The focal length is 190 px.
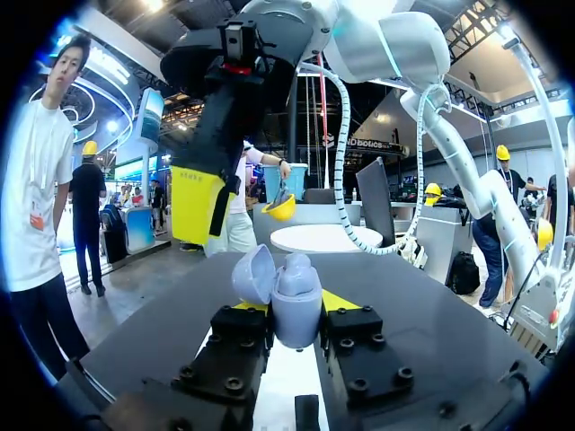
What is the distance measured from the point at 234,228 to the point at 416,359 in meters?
1.054

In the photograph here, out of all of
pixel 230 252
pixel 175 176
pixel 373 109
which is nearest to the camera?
pixel 175 176

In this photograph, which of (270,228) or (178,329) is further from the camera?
(270,228)

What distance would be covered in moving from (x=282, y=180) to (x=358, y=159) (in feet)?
16.512

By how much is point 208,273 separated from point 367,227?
1143 millimetres

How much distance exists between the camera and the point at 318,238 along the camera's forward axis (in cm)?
95.3

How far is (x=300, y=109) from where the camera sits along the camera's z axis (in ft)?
15.440

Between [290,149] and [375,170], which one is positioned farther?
[290,149]

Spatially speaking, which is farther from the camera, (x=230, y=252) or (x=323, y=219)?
(x=323, y=219)

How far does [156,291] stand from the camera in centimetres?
138.2

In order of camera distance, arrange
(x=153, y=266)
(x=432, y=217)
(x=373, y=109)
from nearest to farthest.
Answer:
(x=432, y=217) → (x=153, y=266) → (x=373, y=109)

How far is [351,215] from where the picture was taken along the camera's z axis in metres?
1.422

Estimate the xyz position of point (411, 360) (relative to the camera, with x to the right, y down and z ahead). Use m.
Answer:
(0.150, 0.183, 0.159)

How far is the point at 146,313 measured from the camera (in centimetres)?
24.1

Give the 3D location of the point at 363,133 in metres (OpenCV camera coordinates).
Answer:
(2.356, -3.029, 5.843)

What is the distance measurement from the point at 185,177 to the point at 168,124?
20.958 feet

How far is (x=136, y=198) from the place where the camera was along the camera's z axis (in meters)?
2.214

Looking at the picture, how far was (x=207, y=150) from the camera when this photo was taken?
0.252 ft

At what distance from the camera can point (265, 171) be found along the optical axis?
1.437 meters

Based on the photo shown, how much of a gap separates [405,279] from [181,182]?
0.494 meters

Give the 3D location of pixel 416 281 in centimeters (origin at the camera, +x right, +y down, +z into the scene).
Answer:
(30.1, 15.5, 38.7)

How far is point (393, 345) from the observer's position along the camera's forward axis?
0.653 feet

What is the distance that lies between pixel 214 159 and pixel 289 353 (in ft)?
0.784
